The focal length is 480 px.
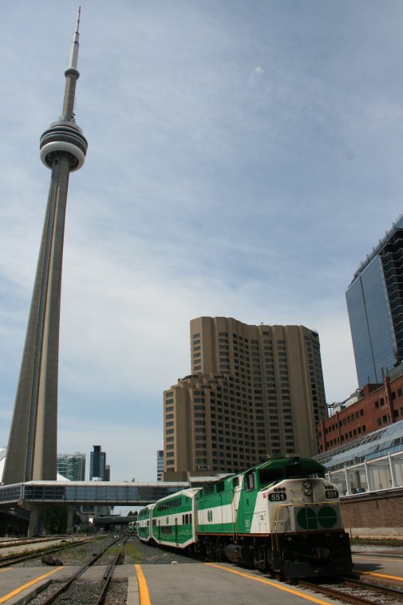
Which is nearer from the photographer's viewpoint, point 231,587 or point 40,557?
point 231,587

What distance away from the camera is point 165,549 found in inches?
1547

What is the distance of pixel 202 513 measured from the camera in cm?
2585

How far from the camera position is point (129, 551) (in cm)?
3594

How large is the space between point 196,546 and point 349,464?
23.0 metres

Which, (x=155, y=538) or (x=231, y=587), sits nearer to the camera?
(x=231, y=587)

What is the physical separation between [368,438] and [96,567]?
144 ft

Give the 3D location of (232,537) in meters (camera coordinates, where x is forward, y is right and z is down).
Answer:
(20.30, 1.32, 10.02)

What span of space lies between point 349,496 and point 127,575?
26659 mm

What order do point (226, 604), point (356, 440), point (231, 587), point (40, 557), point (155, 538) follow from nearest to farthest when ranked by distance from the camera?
point (226, 604), point (231, 587), point (40, 557), point (155, 538), point (356, 440)

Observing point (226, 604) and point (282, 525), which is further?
point (282, 525)

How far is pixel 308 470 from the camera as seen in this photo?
1785 centimetres

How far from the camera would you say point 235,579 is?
52.5ft

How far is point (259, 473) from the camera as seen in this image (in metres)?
17.8

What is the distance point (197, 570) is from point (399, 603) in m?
10.2

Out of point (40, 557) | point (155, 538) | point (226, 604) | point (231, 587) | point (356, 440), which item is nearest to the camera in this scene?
point (226, 604)

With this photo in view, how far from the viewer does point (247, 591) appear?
44.1 feet

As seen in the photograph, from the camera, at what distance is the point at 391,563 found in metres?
18.3

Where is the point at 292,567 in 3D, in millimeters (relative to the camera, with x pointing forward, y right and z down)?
(15179, 2893, 8430)

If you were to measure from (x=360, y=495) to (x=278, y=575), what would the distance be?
24869 mm

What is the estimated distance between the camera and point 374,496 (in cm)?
3611

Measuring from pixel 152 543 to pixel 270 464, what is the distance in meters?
34.5

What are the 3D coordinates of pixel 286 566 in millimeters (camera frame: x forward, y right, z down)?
(15272, 2706, 8456)
